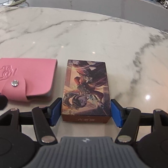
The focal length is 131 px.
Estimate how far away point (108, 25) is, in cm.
33.5
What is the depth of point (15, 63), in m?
0.18
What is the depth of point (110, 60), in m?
0.24
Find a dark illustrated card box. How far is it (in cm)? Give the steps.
Position in the image: (86, 91)
Opposite edges: (63, 90), (109, 93)
Span in the image = sqrt((109 - 63)**2 + (93 - 90)**2) = 46 px
Real span ~ 4.9 cm
Depth = focal length * real span / span in the image = 131 * 4.9 / 46 = 14.0 cm
